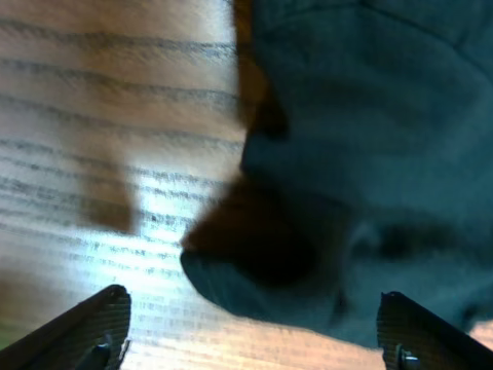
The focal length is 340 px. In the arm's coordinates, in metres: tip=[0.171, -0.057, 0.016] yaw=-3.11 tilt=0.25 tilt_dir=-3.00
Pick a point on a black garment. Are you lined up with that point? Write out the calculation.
Black garment: at (421, 171)
Where the gripper would land: (233, 242)
Offset right in the image ≈ 0.069 m
Offset up in the image ≈ 0.026 m
Image right, in the arm's axes = (cos(yaw), sin(yaw)) = (cos(-3.11), sin(-3.11)) = (-1.000, -0.032)
Image up, in the arm's axes = (-sin(yaw), cos(yaw)) = (0.032, -1.000)
Move = offset right × image right + offset up × image up = 0.069 × (-1.000, -0.032) + 0.026 × (0.032, -1.000) = (-0.068, -0.028) m
Target = tip + move = (0.171, -0.057) + (-0.068, -0.028) = (0.103, -0.085) m
Length of the move = √((-0.068)² + (-0.028)²) = 0.074 m
Lined up (within 0.02 m)? 0.074 ≥ 0.02, so no
